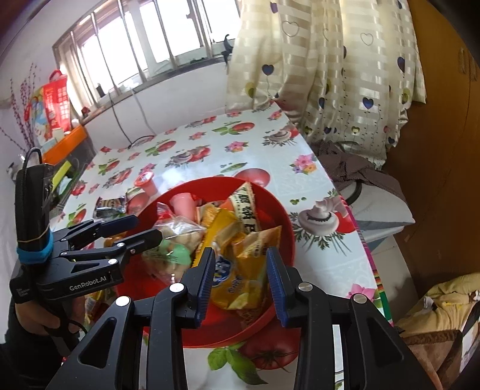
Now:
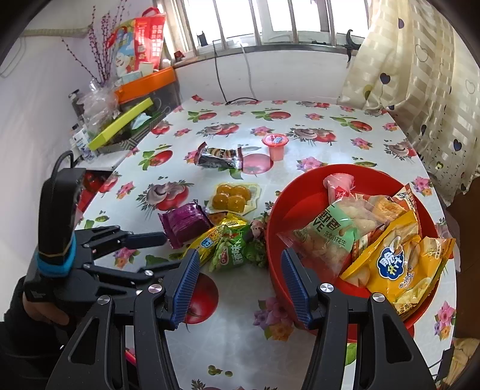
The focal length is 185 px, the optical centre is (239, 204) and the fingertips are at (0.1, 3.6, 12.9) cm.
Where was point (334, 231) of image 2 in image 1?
[162, 251]
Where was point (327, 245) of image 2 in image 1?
[163, 264]
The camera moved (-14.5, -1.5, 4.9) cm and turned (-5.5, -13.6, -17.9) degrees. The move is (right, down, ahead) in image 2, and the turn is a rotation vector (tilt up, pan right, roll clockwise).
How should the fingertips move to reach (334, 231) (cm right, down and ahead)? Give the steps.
Same point in image 1: (162, 251)
Lens distortion: too large to triangulate
Depth ≈ 16.1 cm
Right of the camera ≈ 9.2 cm
Down from the camera ≈ 2.6 cm
Offset = (right, down, depth) - fingertips = (9.2, 2.6, 16.1) - (0.1, 3.6, 12.9) = (9.1, -1.0, 3.2) cm
Between the fingers? no
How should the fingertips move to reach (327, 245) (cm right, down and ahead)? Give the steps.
Same point in image 1: (163, 264)
Lens distortion: too large to triangulate
Depth ≈ 16.9 cm
Right of the camera ≈ 8.9 cm
Down from the camera ≈ 4.2 cm
Offset = (right, down, depth) - fingertips = (8.9, 4.2, 16.9) - (0.1, 3.6, 12.9) = (8.8, 0.6, 4.0) cm
Between the fingers? no
